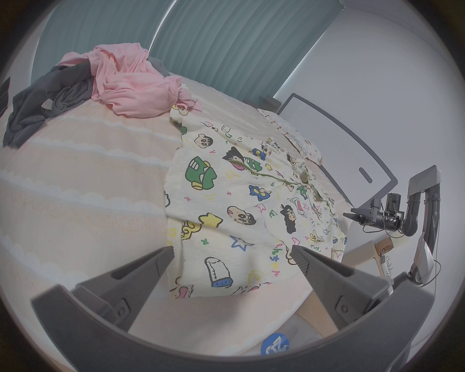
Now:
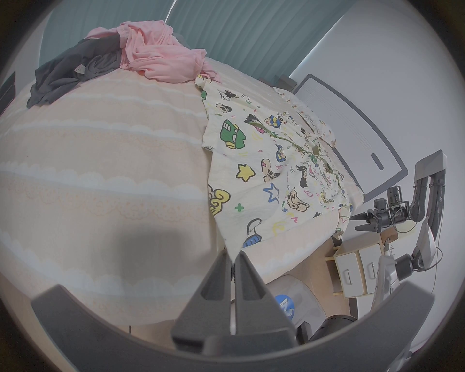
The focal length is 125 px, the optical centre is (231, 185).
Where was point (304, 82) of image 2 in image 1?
[288, 102]
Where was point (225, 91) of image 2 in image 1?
[204, 123]
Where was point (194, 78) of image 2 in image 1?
[169, 109]
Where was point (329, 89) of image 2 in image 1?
[313, 107]
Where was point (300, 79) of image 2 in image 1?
[284, 99]
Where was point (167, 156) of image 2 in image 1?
[121, 240]
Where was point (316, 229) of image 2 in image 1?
[305, 283]
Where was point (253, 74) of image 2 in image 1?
[238, 96]
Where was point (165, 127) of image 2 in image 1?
[121, 194]
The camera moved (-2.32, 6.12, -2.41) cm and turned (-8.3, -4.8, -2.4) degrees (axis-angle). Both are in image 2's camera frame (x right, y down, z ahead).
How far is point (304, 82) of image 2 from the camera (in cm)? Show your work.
In image 1: (288, 102)
Lens distortion: too large to triangulate
Depth ≈ 111.6 cm
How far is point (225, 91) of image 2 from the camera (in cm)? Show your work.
In image 1: (204, 123)
Lens distortion: too large to triangulate
Depth ≈ 27.2 cm
